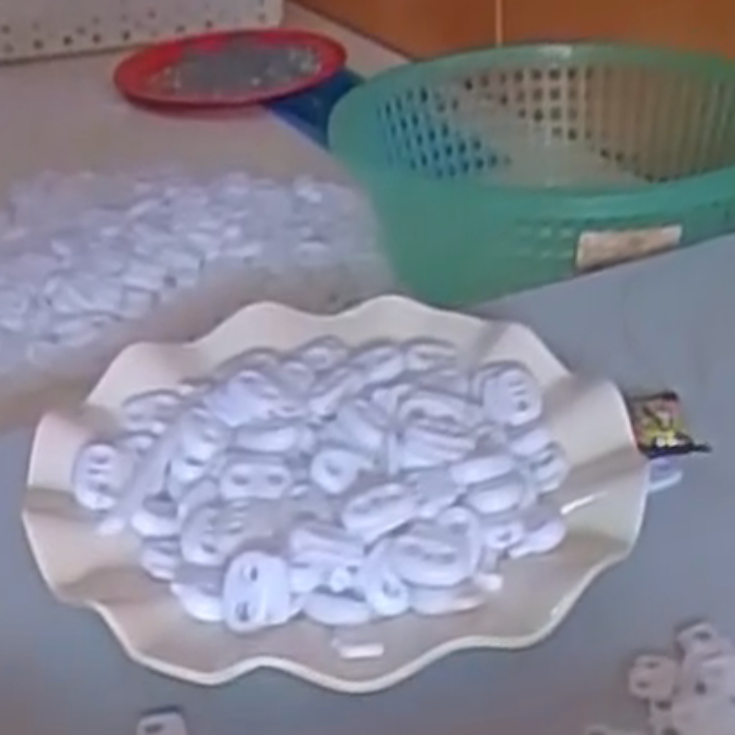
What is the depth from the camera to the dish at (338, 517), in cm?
41.9
